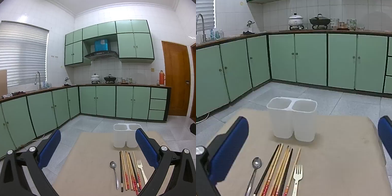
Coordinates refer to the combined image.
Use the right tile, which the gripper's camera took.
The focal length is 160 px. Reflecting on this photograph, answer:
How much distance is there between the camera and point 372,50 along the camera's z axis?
1.535 m

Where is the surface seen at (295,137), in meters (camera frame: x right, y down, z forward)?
(0.001, 0.132, 0.520)

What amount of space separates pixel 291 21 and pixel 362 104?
1515 mm

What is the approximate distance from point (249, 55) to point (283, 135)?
1.692 m

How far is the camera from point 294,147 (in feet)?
1.597

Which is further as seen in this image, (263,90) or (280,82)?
(280,82)

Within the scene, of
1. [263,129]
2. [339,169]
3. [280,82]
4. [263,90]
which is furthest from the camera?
[280,82]

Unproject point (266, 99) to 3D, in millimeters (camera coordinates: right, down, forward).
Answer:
(-343, 21, 1952)

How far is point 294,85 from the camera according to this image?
2.302 metres

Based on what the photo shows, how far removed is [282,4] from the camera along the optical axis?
7.873 ft

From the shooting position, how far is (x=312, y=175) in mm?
380

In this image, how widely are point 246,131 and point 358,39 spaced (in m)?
1.772

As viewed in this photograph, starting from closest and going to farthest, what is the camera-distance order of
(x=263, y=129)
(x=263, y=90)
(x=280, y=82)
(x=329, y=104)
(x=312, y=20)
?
(x=263, y=129), (x=329, y=104), (x=312, y=20), (x=263, y=90), (x=280, y=82)

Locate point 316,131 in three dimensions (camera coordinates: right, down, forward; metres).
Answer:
(0.078, 0.121, 0.548)

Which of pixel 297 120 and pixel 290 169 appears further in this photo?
pixel 297 120

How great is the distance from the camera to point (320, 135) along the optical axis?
52.7 centimetres

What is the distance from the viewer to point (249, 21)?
2.311m

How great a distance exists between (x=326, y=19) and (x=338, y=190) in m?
2.038

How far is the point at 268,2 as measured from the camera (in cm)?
249.4

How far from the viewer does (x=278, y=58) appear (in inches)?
88.71

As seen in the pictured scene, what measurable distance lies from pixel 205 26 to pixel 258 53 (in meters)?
0.898

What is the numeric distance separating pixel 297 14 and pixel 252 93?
1479 millimetres
